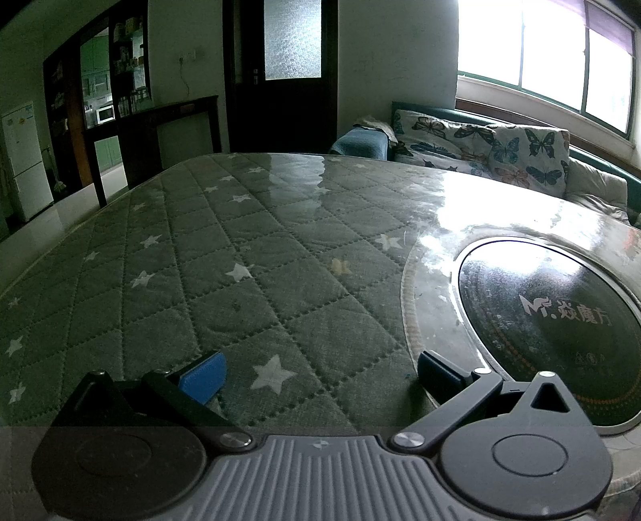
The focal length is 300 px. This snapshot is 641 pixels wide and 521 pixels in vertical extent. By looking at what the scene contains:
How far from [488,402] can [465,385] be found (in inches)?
0.69

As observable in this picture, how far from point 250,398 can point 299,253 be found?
131 millimetres

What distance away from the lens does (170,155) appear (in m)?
2.18

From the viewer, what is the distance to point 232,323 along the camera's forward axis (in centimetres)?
17.8

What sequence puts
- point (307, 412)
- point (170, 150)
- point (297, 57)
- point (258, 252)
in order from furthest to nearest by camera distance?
point (170, 150), point (297, 57), point (258, 252), point (307, 412)

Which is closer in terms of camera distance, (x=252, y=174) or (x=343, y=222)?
(x=343, y=222)

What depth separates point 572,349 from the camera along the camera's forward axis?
153 mm

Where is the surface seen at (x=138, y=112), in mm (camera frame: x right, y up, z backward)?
(-1421, 1297, -1687)

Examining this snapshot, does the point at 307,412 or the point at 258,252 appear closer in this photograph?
the point at 307,412

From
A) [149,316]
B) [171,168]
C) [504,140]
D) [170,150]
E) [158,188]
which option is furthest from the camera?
[170,150]

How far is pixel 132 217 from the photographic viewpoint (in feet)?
1.02

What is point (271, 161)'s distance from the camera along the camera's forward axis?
18.44 inches

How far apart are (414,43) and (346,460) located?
2.03 metres

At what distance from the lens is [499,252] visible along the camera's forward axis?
25.1cm

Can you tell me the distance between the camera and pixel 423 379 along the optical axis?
0.444ft

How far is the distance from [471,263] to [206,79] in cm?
236.7

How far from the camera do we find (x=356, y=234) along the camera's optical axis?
265 millimetres

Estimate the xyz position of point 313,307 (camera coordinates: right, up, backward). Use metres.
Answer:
(-0.005, -0.018, -0.190)

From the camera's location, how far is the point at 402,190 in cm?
36.3

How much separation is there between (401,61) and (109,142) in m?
3.13

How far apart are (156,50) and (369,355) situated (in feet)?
9.26

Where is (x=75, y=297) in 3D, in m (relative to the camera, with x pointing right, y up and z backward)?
(-0.216, -0.015, -0.193)

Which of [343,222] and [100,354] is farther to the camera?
[343,222]
